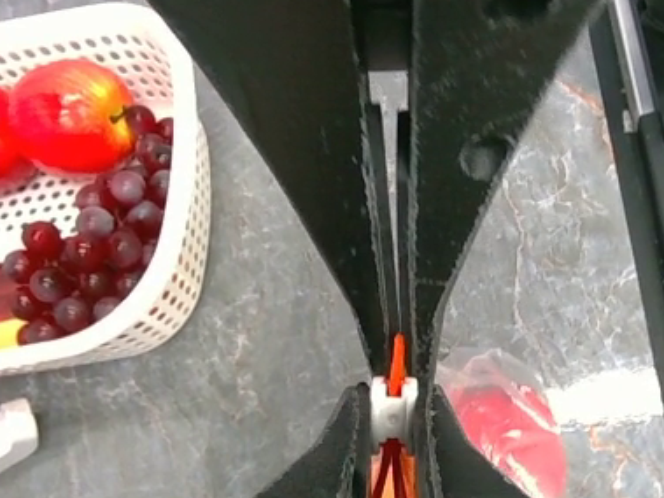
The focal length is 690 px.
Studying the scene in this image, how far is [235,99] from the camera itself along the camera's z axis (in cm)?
9.5

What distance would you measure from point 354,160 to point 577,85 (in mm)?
400

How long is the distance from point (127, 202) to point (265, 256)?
9.4 centimetres

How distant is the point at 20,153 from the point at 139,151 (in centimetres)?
9.1

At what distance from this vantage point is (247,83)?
0.092 m

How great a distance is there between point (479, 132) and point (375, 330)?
52 mm

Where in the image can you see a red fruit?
[515, 428]

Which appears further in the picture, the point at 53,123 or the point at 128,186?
the point at 53,123

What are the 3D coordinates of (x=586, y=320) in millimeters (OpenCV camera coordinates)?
(151, 42, 393)

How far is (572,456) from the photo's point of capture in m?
0.364

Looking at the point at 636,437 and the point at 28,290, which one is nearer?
the point at 636,437

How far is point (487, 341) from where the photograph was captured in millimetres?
404

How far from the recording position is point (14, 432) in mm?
438

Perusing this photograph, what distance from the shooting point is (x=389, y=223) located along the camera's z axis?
0.121 metres

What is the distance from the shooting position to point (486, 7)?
0.076m

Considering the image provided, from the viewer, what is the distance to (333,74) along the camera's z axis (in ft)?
0.293

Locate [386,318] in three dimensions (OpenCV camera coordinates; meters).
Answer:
(0.011, 0.014, 0.135)

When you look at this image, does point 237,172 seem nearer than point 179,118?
No
